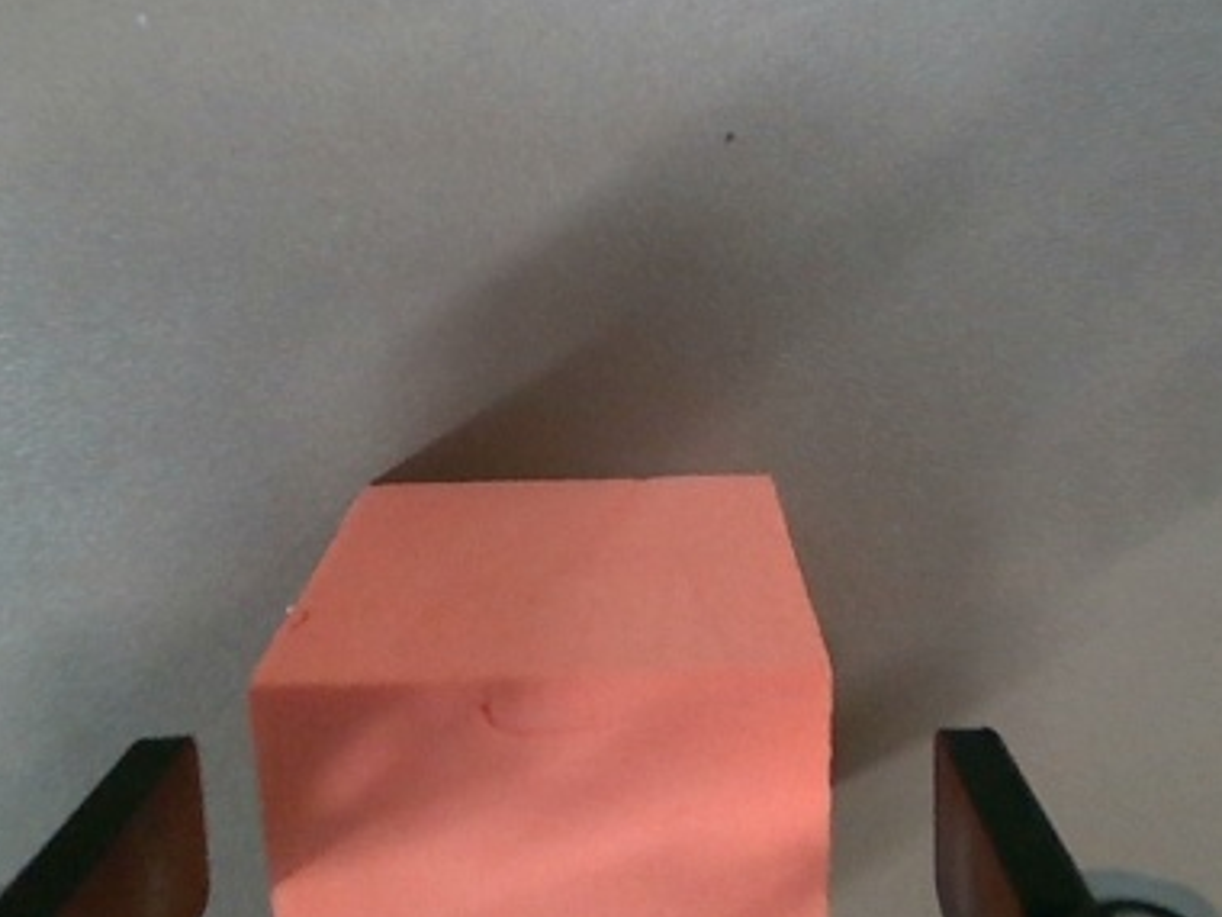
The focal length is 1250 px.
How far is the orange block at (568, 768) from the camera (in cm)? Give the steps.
Real size ~ 5.7 cm
Edges: (262, 768), (828, 768)
Apparent size = 828 - 262 = 566 px
Depth = focal length * real size / apparent size = 1250 * 5.7 / 566 = 12.6 cm
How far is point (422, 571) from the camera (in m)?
0.150
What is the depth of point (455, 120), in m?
0.169
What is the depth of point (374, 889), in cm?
12.7
